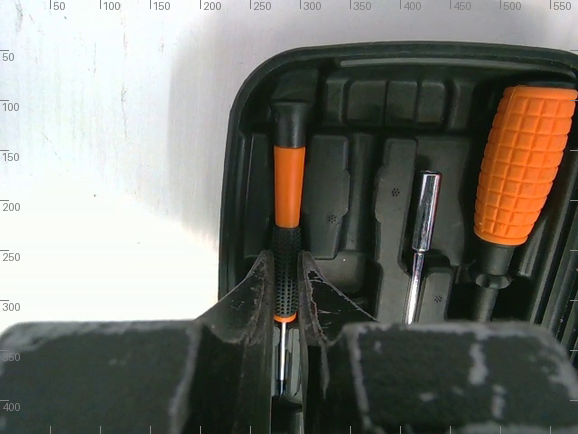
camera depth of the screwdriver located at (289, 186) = 12.8 cm
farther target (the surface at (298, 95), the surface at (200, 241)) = the surface at (200, 241)
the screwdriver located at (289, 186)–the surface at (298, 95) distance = 3.3 cm
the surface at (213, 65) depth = 14.5 cm
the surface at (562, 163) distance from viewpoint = 14.1 cm
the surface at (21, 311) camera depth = 17.4 cm
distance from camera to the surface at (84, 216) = 16.1 cm
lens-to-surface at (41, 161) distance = 15.3 cm
